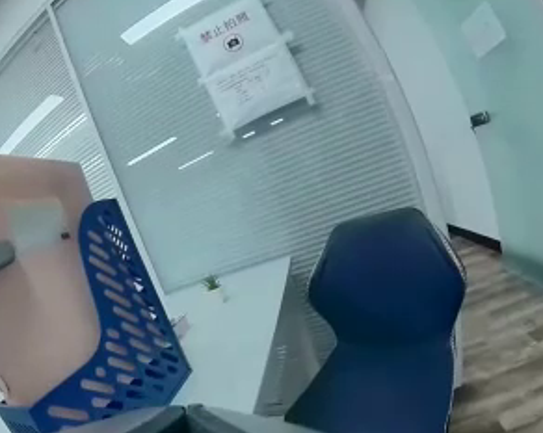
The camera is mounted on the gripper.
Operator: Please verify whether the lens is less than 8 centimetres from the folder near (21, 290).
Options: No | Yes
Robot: No
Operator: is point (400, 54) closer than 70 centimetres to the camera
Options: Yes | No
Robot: No
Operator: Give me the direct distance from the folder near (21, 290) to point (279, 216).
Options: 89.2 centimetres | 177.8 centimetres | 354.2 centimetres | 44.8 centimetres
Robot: 89.2 centimetres
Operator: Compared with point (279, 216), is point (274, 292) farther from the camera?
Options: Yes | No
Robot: No
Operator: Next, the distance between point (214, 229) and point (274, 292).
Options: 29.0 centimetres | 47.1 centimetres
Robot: 47.1 centimetres
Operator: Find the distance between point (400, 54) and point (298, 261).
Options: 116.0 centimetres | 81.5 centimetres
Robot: 81.5 centimetres
